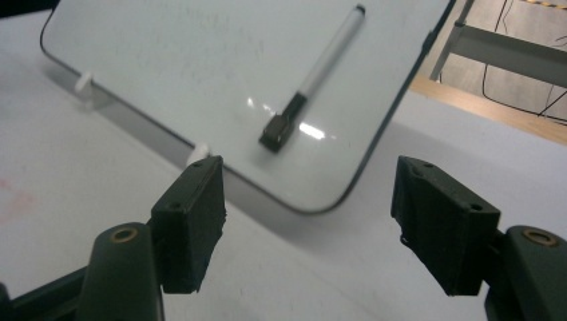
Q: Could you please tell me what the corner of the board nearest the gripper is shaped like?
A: That corner of the board is rounded.
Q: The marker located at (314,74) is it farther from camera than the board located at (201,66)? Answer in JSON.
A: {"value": false}
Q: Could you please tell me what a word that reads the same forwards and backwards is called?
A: Such a word is called a palindrome.
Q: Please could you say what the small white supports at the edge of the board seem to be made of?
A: They seem to be made of plastic.
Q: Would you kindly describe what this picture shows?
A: A marker with a dark cap lies on a glossy white board with a dark edge, set above a pale surface, with two black gripper fingers in the foreground.
